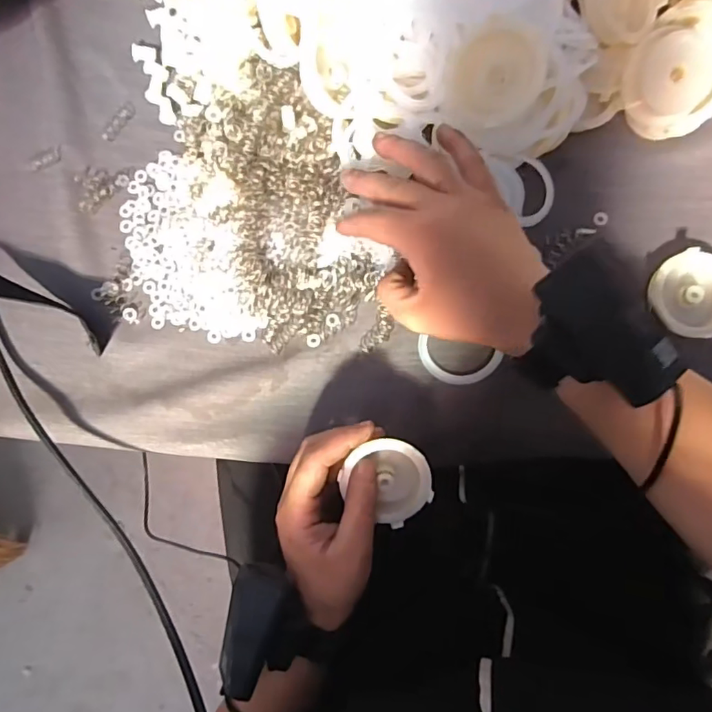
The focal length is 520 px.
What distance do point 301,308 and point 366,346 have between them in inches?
2.06

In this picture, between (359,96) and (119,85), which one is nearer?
(359,96)

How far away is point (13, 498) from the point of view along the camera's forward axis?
101.3cm

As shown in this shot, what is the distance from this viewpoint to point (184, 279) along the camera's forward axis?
1.192 ft

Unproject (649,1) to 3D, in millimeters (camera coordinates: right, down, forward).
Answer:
(183, -222, 348)

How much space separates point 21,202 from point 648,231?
17.39 inches

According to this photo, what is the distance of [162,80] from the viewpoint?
380 mm

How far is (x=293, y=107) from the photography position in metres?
0.36

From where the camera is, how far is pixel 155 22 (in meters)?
0.39

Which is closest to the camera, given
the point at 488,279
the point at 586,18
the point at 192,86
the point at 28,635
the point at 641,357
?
the point at 641,357

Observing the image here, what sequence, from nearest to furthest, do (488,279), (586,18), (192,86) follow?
(488,279), (586,18), (192,86)

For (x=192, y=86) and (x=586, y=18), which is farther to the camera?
(x=192, y=86)

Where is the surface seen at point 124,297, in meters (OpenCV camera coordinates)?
(-0.163, -0.041, 0.361)

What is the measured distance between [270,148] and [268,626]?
29.7cm

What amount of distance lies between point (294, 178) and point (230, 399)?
0.16 metres

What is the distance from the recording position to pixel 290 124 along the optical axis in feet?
1.19

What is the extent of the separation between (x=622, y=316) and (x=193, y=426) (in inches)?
10.58

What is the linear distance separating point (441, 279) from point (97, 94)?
0.30 metres

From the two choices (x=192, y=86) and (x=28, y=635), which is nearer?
(x=192, y=86)

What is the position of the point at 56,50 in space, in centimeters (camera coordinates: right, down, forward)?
(-21.9, -22.2, 38.3)

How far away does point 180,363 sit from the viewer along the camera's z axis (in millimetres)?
359

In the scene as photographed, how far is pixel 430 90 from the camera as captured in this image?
1.104 feet

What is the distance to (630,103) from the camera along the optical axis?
1.154 feet
